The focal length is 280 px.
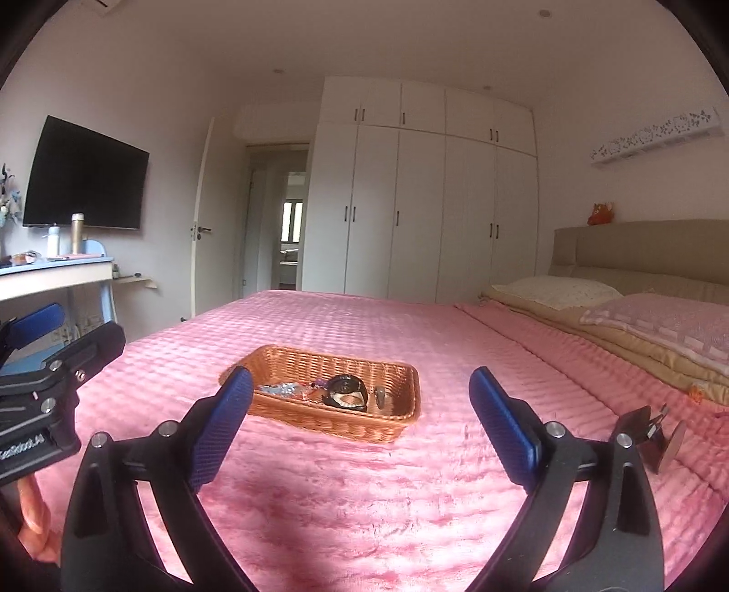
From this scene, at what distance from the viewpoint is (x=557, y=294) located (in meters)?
1.02

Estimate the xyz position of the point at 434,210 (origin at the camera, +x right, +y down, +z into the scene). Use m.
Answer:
(0.591, -0.707, 2.213)

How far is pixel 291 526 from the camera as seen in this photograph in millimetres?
192

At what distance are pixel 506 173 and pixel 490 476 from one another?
2.57 metres

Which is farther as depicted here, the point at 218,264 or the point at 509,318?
the point at 218,264

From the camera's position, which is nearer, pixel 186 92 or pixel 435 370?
pixel 435 370

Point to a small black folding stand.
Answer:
(652, 437)

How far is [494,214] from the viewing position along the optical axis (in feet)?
7.23

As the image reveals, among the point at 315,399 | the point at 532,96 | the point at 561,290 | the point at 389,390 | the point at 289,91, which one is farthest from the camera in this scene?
the point at 289,91

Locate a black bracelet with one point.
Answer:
(346, 392)

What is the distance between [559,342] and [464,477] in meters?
0.74

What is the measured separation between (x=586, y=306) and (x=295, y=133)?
116.61 inches

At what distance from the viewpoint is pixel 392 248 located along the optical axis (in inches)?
88.96

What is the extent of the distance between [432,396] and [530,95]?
289.4 centimetres

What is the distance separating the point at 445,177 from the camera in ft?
7.12

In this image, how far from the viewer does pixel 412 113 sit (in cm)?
208.9

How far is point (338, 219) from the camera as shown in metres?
2.23

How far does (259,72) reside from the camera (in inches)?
75.33

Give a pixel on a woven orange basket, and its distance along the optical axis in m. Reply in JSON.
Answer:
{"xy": [328, 419], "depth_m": 0.346}

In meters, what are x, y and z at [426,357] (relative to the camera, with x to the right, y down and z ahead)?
(0.162, 0.159, 0.700)
